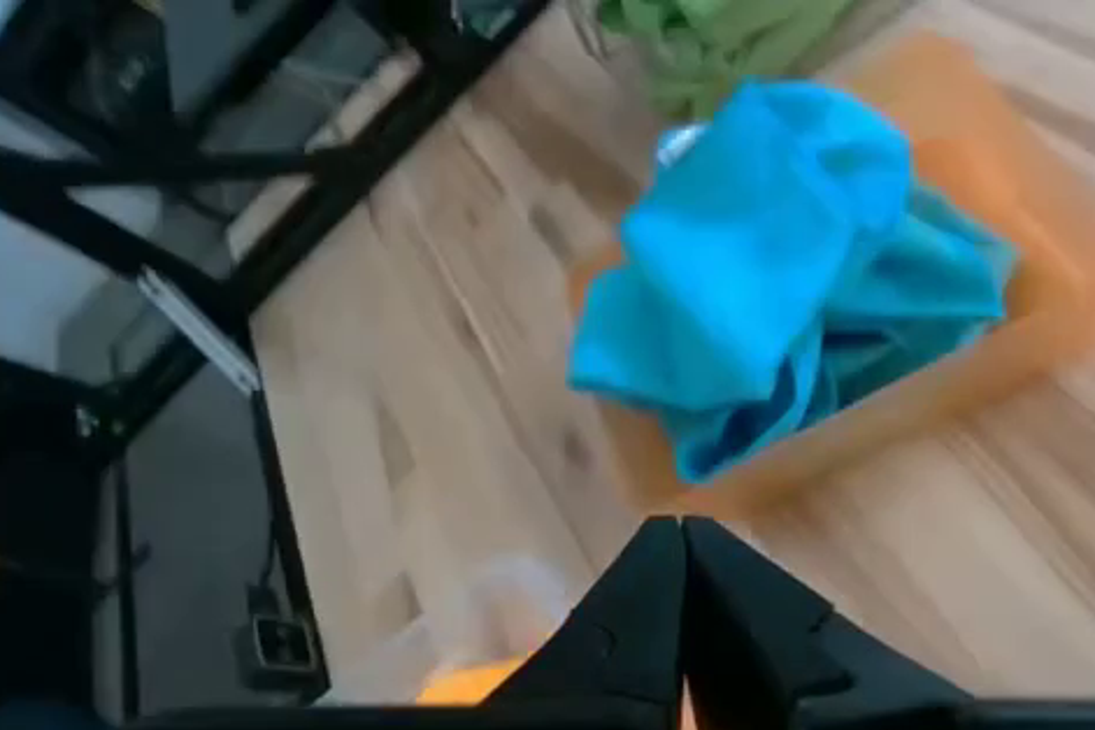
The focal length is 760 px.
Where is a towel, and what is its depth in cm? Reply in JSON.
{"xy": [812, 277], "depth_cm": 33.4}
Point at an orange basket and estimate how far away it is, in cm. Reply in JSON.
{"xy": [982, 159], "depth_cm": 43.0}
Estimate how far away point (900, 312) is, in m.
0.35
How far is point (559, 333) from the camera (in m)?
0.56
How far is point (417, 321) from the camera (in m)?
0.66
